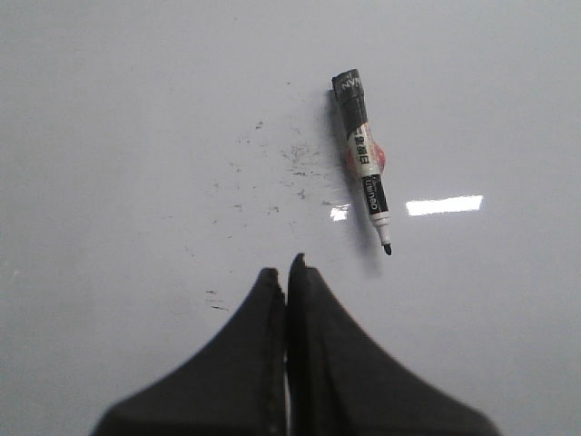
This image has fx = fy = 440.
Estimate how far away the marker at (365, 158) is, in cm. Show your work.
Real span: about 12.5 cm
Opposite edges: (339, 74), (390, 237)
Span in pixels = sqrt((390 - 339)^2 + (237 - 74)^2) = 171 px
Distance = focal length * real span / span in pixels = 440 * 12.5 / 171 = 32.2 cm
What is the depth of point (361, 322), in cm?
33.9
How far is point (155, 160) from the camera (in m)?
0.349
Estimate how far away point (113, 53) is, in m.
0.359
